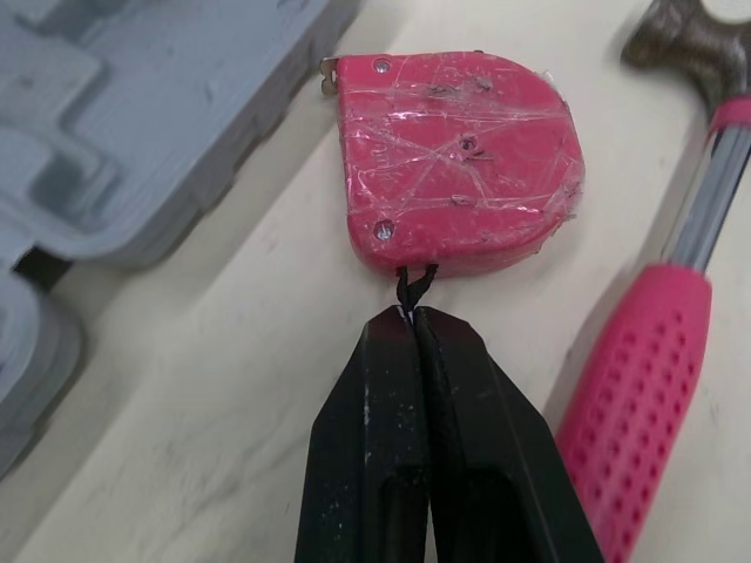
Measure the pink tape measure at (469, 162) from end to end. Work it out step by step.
Actual size ≈ 5.5 cm
Opposite edges: (344, 167), (582, 158)
Size in the image = √((582 − 344)² + (167 − 158)²) = 238 px
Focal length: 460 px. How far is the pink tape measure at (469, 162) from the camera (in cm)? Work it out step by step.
Distance = focal length × actual size / size in the image = 460 × 5.5 / 238 = 10.6 cm
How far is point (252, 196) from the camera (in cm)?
11.5
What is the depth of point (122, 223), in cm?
9.7
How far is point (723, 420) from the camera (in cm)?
10.0
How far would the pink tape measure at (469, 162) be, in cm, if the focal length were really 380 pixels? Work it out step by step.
Distance = focal length × actual size / size in the image = 380 × 5.5 / 238 = 8.8 cm
